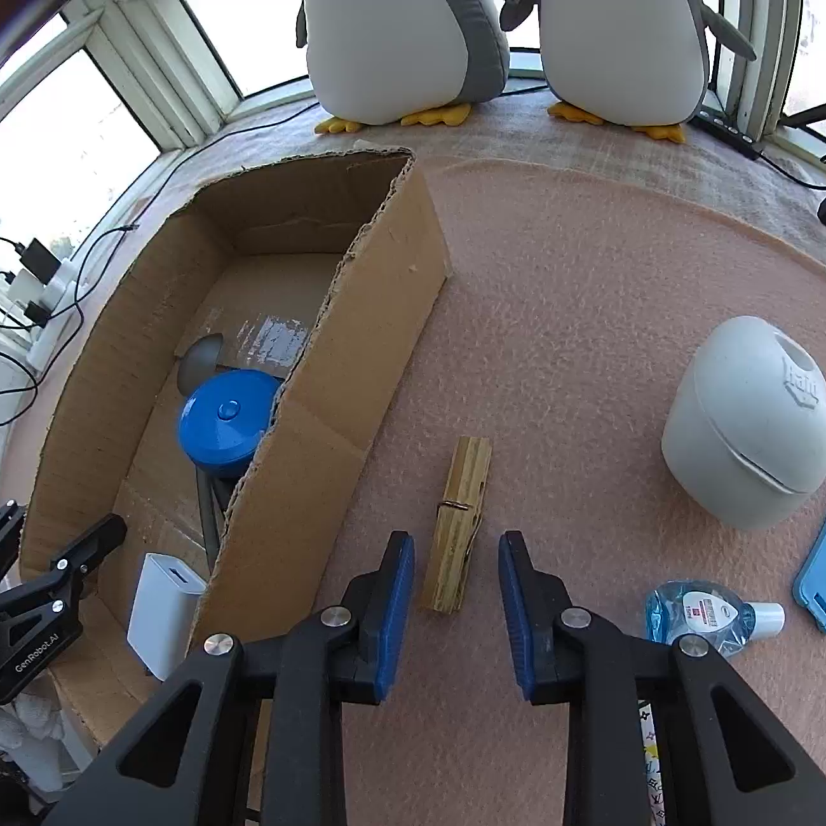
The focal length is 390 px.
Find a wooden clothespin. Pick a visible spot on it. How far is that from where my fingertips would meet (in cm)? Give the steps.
Where the fingertips would meet: pixel (458, 549), depth ≈ 12.9 cm
Wooden clothespin: pixel (458, 520), depth ≈ 12.6 cm
Forward = object depth − fingertip depth = 12.6 − 12.9 = -0.3 cm
Right of the fingertips ≈ 0.0 cm
Down from the fingertips ≈ -1.1 cm
Total distance = √(forward² + right² + down²) = √((-0.3)² + 0.0² + (-1.1)²) = 1.1 cm
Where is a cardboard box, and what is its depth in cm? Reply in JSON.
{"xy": [317, 262], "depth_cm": 18.8}
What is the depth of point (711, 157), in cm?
18.0
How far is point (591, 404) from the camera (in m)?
0.141
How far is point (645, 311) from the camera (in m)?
0.149
